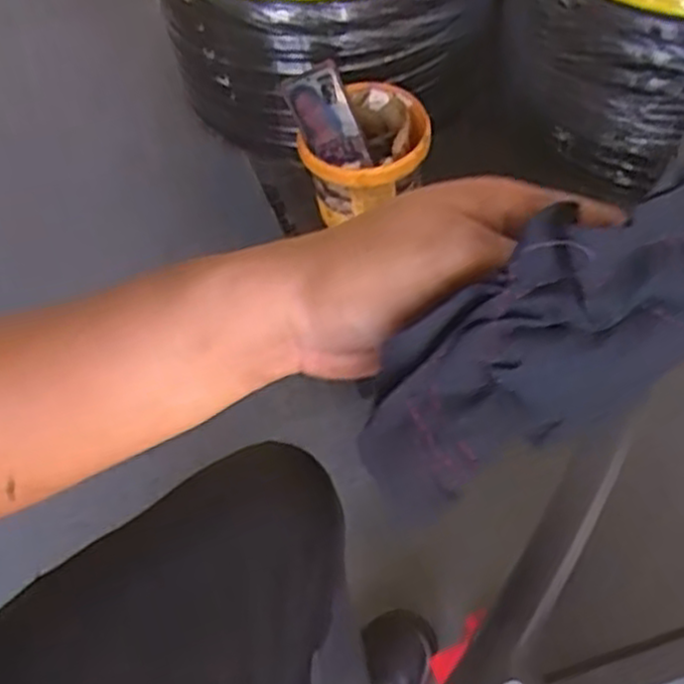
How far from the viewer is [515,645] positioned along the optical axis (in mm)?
335

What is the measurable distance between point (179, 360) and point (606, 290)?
0.158m

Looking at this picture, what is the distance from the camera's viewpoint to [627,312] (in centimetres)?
25.0

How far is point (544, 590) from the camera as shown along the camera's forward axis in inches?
13.78

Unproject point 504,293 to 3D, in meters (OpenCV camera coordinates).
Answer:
(0.051, -0.015, 0.239)

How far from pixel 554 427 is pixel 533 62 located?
93.2 centimetres

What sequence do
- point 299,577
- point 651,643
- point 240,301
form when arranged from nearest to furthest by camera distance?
point 240,301 < point 651,643 < point 299,577

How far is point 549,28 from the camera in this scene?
3.485 feet

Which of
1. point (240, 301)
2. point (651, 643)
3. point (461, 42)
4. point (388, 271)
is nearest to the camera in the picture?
point (388, 271)

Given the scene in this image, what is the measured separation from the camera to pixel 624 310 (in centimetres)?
24.9

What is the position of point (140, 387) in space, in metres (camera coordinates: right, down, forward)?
(-0.080, 0.018, 0.301)

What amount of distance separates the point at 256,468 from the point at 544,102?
0.822 meters

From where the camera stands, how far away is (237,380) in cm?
30.8

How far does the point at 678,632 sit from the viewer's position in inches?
13.28

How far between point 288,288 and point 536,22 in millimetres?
956

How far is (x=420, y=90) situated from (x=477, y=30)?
11.9cm

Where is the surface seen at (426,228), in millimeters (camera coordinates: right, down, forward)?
(29, -38, 259)

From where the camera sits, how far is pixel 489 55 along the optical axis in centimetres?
116.9

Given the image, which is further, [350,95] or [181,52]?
[181,52]

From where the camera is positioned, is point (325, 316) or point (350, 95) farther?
point (350, 95)

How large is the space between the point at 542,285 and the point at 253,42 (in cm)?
93.9

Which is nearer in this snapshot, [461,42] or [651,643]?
[651,643]

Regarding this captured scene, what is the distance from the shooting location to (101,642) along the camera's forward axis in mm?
455
